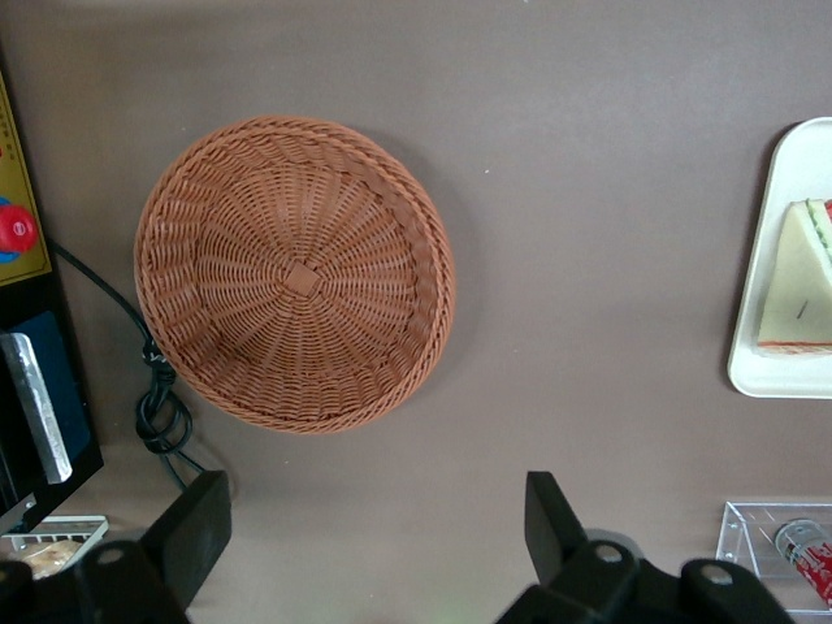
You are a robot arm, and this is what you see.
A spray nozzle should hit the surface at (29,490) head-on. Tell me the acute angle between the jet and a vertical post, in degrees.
87 deg

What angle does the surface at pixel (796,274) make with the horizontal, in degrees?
79 deg

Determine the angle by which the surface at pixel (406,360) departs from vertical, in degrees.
26 deg

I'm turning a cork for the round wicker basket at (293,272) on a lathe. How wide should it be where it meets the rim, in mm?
273 mm

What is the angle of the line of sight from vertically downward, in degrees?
18 deg

